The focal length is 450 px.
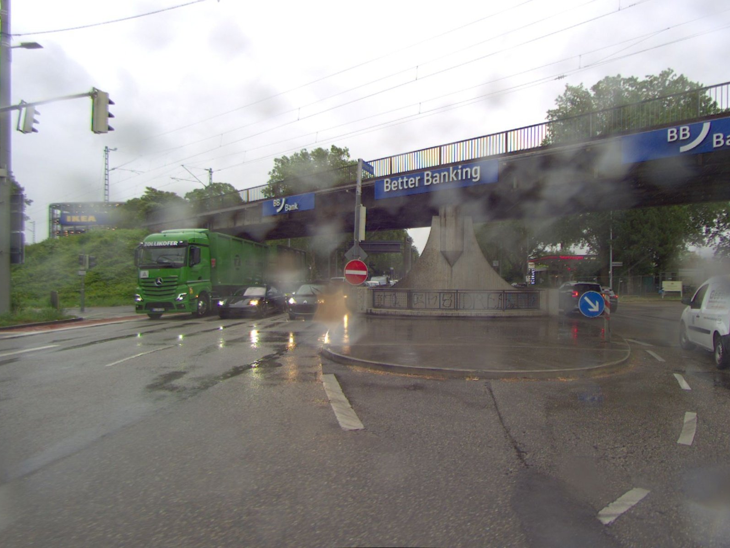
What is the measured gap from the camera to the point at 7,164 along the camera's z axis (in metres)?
17.9

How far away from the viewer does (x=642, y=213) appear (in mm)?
37340

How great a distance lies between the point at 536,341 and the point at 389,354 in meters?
3.55

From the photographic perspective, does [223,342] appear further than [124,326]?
No

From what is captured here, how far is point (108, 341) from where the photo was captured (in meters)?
11.7

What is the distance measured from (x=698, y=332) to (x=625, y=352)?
5.07 ft

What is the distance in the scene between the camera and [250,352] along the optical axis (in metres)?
9.73

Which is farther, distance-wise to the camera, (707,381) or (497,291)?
(497,291)

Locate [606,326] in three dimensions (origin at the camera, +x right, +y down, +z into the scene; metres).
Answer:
(5.66, 1.19, 10.22)

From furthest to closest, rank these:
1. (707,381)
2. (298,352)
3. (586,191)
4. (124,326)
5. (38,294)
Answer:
(38,294) → (586,191) → (124,326) → (298,352) → (707,381)

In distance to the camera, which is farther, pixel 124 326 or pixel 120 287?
pixel 120 287

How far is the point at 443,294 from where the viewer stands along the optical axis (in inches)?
659

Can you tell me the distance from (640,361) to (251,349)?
8.68m

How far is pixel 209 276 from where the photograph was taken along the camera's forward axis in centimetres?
2178

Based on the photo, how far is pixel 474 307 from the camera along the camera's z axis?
16445 mm

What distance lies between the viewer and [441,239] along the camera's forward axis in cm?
2036

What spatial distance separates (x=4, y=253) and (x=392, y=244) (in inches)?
621

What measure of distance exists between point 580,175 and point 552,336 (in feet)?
29.3

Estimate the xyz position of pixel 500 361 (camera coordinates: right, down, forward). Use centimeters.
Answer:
(336, 208, 1092)

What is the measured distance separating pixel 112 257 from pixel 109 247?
7.20ft

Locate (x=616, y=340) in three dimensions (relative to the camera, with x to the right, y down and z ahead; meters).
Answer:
(5.73, 1.45, 9.92)

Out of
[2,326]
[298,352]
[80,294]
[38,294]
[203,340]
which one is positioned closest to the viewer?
[298,352]

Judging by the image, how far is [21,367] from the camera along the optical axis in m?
8.46
